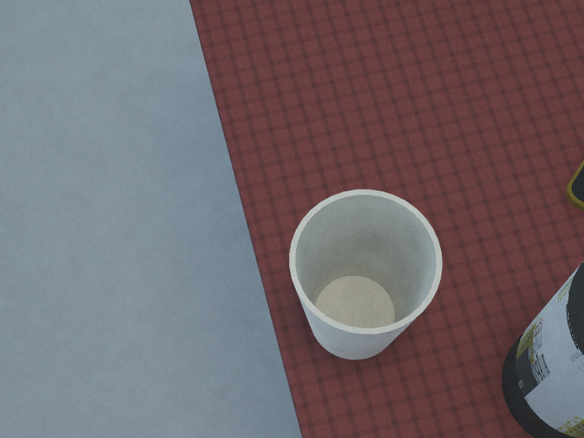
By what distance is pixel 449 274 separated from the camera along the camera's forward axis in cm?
60.2

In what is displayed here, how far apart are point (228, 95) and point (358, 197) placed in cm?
17.1

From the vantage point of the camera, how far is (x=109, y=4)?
1611mm

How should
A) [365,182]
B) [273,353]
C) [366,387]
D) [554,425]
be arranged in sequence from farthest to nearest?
1. [273,353]
2. [365,182]
3. [366,387]
4. [554,425]

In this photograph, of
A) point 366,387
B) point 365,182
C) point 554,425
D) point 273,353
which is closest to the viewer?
point 554,425

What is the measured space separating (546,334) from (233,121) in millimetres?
260

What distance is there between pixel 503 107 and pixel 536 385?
211mm

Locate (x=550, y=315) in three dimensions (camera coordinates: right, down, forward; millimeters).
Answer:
(124, 46, 471)

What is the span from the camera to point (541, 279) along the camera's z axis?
0.601m

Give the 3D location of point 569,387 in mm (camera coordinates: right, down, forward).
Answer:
(132, 80, 467)

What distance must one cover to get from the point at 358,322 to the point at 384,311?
0.017 metres

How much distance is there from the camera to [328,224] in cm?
52.7

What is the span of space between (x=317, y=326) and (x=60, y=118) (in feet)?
3.623

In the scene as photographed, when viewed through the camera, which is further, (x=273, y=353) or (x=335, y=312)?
(x=273, y=353)

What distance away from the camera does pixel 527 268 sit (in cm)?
60.3

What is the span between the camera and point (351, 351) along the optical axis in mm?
548

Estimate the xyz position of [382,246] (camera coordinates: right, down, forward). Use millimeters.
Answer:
(51, 15, 554)

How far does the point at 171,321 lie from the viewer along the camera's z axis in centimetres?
141.5

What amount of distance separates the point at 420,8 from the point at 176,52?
3.133ft

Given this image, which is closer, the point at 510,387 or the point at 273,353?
the point at 510,387

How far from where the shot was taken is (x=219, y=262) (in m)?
1.448

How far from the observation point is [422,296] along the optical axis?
0.511 m
